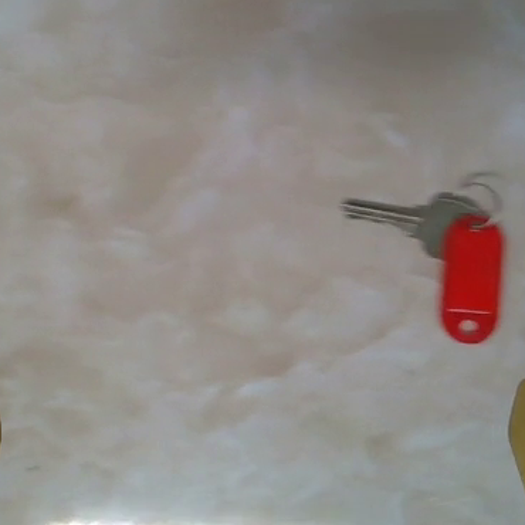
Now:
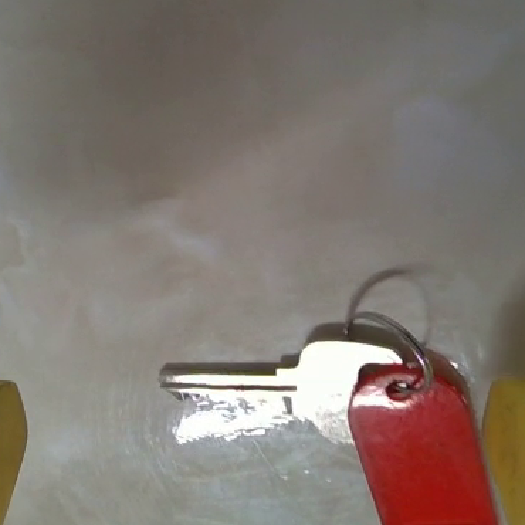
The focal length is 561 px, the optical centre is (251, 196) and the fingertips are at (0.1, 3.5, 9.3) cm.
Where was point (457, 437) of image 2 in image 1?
[493, 255]
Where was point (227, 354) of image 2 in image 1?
[388, 198]
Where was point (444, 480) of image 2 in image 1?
[482, 278]
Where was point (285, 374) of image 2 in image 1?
[414, 214]
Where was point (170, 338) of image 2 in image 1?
[362, 182]
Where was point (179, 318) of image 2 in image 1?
[370, 173]
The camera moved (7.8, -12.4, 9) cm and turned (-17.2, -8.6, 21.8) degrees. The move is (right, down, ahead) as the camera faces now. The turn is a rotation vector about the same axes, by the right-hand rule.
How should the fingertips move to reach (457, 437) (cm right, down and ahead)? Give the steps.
Match in image 1: (493, 255)
Lens distortion: small
With the camera's turn undone = (493, 255) rotated by (17.2, 8.6, -21.8) degrees = (583, -38)
Parallax in y = -38 - 437 = -475 px
Pixels from centre = -38 - 196 = -234 px
Depth = (focal length · move down - pixels from centre · move ahead) / parallax = (561 · (-12.4) - (-234) · 9) / (-475) = (-6956.4 - (-2106)) / (-475) = -4850.4 / (-475) = 10.2 cm
Right of the camera = (x - centre x) · depth / focal length = (457 - 251) · 10.2 / 561 = 3.7 cm
Down from the camera = (y - centre y) · depth / focal length = (437 - 196) · 10.2 / 561 = 4.4 cm
Offset = (right, down, depth) - fingertips = (3.7, 4.4, 10.2) - (0.1, 3.5, 9.3) = (3.6, 0.9, 0.9) cm
Is that point where the fingertips would close? maybe
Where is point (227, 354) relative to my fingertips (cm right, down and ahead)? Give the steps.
Match in image 1: (388, 198)
Lens distortion: small
With the camera's turn undone = (388, 198) rotated by (17.2, 8.6, -21.8) degrees = (447, -52)
Parallax in y = -52 - 354 = -406 px
Pixels from centre = -52 - 196 = -248 px
Depth = (focal length · move down - pixels from centre · move ahead) / parallax = (561 · (-12.4) - (-248) · 9) / (-406) = (-6956.4 - (-2232)) / (-406) = -4724.4 / (-406) = 11.6 cm
Right of the camera = (x - centre x) · depth / focal length = (227 - 251) · 11.6 / 561 = -0.5 cm
Down from the camera = (y - centre y) · depth / focal length = (354 - 196) · 11.6 / 561 = 3.3 cm
Offset = (right, down, depth) - fingertips = (-0.5, 3.3, 11.6) - (0.1, 3.5, 9.3) = (-0.6, -0.2, 2.3) cm
Is that point where the fingertips would close? no
